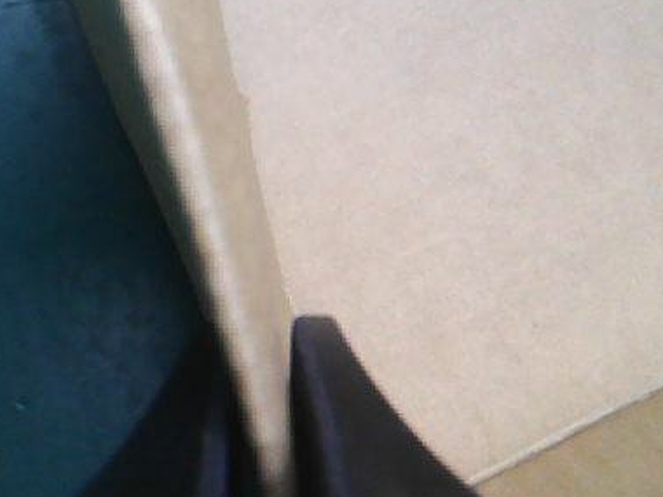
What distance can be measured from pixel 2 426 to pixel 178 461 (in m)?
0.114

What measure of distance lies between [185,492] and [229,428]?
0.043 ft

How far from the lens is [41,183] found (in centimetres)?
17.1

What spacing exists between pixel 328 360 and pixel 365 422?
1.4cm

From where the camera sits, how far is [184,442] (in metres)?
0.086

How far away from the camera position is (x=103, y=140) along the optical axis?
17.3 centimetres

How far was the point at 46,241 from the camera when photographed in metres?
0.175

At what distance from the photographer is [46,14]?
0.163 m

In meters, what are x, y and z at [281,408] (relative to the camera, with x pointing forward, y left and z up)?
(0.099, 0.006, -0.018)

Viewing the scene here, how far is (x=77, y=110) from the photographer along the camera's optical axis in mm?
170

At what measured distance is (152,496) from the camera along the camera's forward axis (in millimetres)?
77

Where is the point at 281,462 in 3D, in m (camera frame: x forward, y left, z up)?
(0.099, 0.006, -0.024)

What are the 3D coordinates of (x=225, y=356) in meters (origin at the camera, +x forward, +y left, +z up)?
(0.095, 0.012, -0.012)

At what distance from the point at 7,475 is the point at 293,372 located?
0.357ft

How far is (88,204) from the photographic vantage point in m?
0.176

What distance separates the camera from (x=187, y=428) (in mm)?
88

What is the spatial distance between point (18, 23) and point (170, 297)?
0.066 m
